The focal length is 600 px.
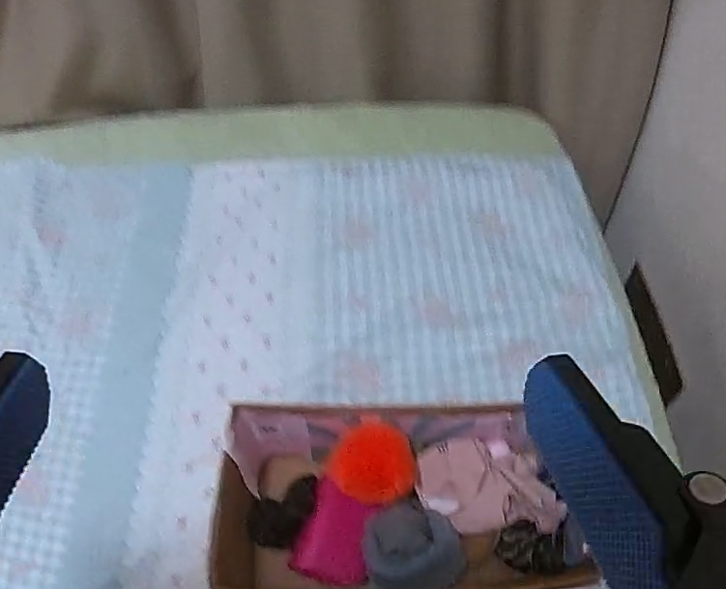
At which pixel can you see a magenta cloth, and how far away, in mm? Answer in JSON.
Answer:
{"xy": [330, 542], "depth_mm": 489}

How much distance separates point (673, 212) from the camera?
83.9 cm

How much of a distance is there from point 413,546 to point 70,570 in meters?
0.337

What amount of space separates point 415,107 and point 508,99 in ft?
0.661

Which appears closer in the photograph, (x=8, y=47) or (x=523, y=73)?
(x=8, y=47)

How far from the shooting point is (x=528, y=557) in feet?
1.578

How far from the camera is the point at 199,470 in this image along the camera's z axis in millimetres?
577

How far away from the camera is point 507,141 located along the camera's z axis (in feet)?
2.921

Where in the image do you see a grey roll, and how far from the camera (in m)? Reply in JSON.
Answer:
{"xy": [411, 549], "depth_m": 0.445}

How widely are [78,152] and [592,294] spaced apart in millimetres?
794

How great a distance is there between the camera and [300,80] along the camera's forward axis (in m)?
0.951

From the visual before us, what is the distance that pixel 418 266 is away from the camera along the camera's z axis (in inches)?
28.72

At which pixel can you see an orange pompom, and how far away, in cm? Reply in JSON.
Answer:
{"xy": [371, 461], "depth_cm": 49.2}

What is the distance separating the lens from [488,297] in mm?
703

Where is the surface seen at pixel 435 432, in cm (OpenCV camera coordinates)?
(6.8, 12.7, 53.4)

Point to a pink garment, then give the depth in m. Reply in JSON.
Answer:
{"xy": [484, 487], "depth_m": 0.496}

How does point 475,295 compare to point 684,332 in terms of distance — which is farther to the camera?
point 684,332

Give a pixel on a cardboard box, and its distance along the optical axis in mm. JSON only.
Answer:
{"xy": [241, 542], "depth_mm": 489}

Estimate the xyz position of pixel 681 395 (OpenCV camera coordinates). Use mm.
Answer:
(500, 174, 831)

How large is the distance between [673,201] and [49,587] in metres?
0.965

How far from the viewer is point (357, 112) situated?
923 mm

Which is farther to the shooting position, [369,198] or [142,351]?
[369,198]
